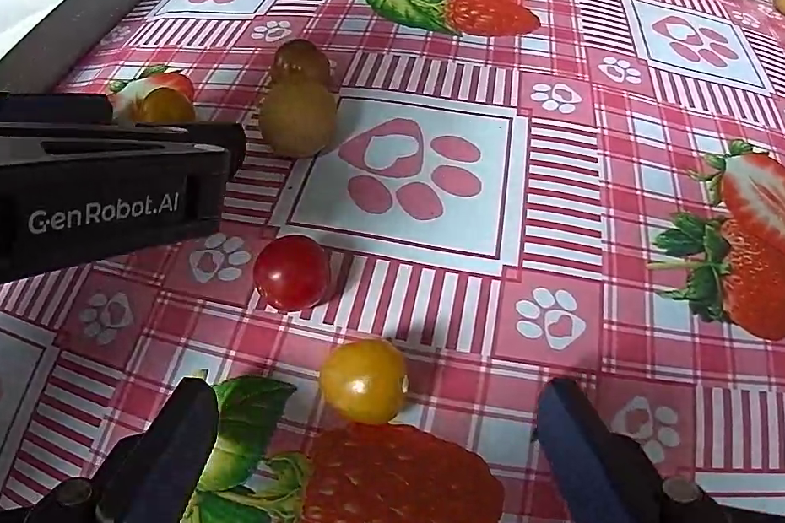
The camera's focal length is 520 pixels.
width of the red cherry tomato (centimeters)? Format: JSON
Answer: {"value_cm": 2.0}
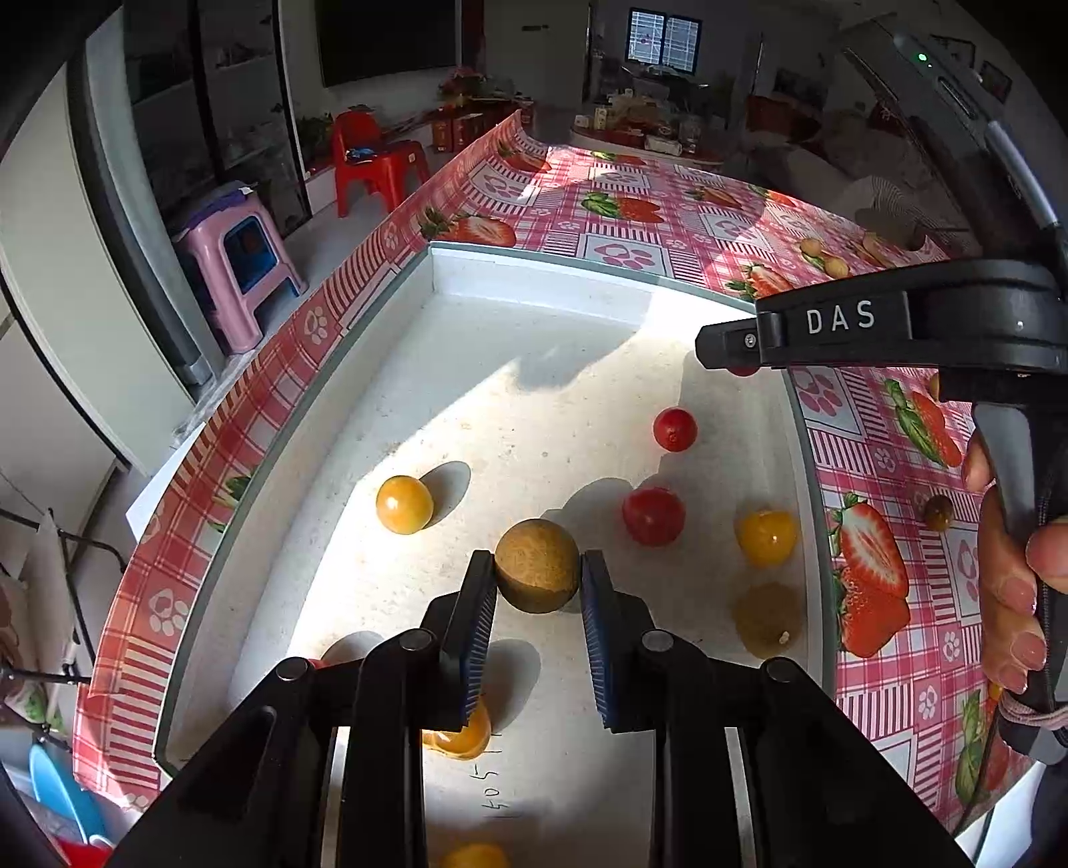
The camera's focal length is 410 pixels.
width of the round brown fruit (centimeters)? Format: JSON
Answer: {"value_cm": 2.3}
